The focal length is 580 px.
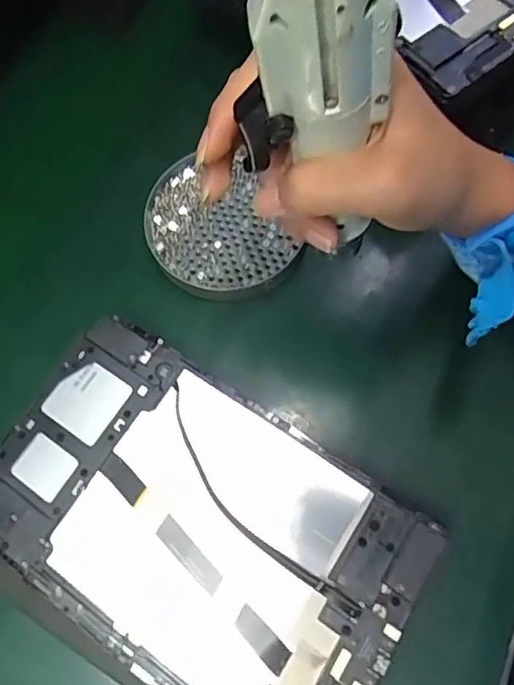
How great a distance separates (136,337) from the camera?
14.29 inches

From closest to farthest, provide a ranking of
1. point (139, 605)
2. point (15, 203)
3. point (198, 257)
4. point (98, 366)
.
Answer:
point (139, 605) → point (98, 366) → point (198, 257) → point (15, 203)

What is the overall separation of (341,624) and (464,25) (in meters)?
0.342

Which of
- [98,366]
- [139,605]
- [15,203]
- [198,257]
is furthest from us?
[15,203]

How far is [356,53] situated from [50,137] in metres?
0.351

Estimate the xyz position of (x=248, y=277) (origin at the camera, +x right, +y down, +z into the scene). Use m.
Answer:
(-0.006, -0.045, 0.391)

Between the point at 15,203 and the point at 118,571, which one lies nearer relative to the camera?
the point at 118,571

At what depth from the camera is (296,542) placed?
329 mm

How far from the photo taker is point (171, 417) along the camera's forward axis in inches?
13.77

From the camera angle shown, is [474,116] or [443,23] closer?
[443,23]

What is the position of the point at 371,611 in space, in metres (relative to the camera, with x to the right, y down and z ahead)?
(0.059, 0.139, 0.313)

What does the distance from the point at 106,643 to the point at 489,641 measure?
0.209 metres

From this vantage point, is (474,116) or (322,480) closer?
(322,480)

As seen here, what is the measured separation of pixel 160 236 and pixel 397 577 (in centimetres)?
25.8

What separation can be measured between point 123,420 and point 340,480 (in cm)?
13.2

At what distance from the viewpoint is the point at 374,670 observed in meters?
0.305

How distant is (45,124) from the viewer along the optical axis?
451 millimetres

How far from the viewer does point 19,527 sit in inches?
13.03

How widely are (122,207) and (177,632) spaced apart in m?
0.303

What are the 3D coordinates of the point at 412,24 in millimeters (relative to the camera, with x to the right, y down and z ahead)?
(103, -213, 375)

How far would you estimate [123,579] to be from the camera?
0.324 m

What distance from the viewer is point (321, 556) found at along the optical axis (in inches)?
12.80

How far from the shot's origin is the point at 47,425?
13.77 inches
